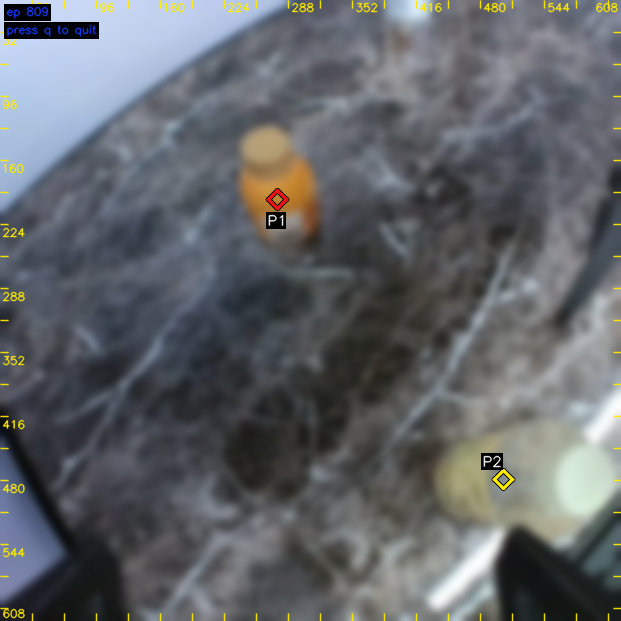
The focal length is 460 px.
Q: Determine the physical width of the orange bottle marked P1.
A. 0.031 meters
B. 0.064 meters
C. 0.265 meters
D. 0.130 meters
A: B. 0.064 meters
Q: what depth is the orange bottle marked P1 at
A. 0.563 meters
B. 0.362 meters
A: B. 0.362 meters
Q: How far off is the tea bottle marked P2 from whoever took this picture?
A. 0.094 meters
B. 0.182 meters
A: B. 0.182 meters
